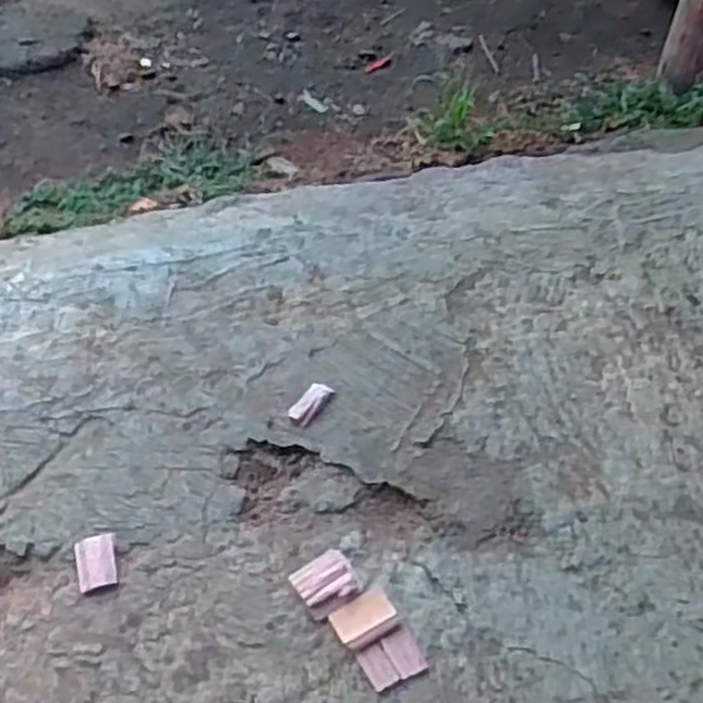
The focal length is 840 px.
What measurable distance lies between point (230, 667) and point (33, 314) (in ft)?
1.458

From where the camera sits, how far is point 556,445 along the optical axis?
83.7 cm

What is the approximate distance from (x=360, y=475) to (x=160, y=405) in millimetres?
216

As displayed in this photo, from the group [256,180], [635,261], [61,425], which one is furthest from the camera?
[256,180]

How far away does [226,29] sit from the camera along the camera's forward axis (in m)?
1.431

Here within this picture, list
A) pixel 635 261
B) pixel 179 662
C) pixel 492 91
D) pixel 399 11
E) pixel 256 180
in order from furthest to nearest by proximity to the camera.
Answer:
pixel 399 11
pixel 492 91
pixel 256 180
pixel 635 261
pixel 179 662

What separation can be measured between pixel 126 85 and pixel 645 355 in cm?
89.9

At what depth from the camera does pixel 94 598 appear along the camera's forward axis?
29.11 inches

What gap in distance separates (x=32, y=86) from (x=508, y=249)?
82.0cm

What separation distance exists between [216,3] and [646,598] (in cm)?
123.7

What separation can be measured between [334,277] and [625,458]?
365mm

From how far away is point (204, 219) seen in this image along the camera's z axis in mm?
1050

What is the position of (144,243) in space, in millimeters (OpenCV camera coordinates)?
(-248, -129, 996)

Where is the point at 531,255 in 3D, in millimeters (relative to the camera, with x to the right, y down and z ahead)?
(210, -112, 984)

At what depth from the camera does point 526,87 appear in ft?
4.329

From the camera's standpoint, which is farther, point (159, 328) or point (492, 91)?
point (492, 91)

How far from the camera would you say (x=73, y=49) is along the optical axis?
1357 mm

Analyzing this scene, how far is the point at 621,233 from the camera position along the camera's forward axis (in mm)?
1002

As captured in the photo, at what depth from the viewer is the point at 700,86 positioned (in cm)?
124.1

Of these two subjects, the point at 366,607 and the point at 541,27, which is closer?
the point at 366,607

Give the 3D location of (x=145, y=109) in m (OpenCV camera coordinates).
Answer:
(-0.320, -0.375, 1.284)

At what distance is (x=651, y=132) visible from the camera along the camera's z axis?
1.200 meters
